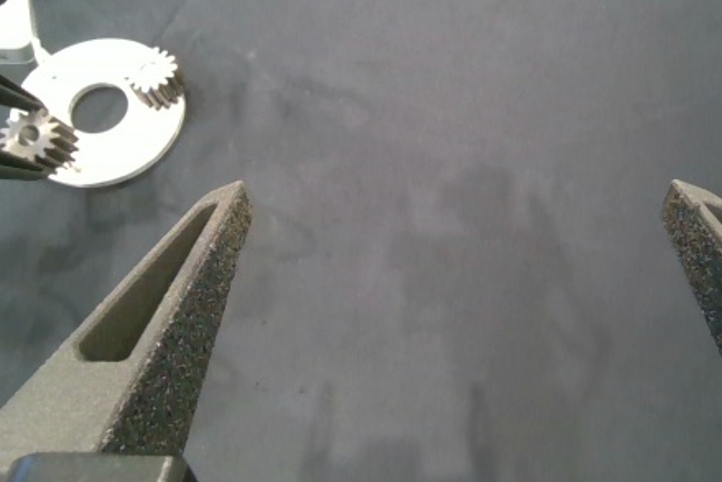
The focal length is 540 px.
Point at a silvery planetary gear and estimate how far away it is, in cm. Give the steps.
Location: (157, 81)
Edge pixels: (140, 99), (176, 63)
Apparent size = √((176 − 140)² + (99 − 63)²) = 51 px
Actual size ≈ 4.2 cm
Distance = focal length × actual size ÷ apparent size = 540 × 4.2 ÷ 51 = 44.5 cm
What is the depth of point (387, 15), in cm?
49.9
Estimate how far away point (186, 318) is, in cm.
9.1
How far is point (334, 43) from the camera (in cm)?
48.6
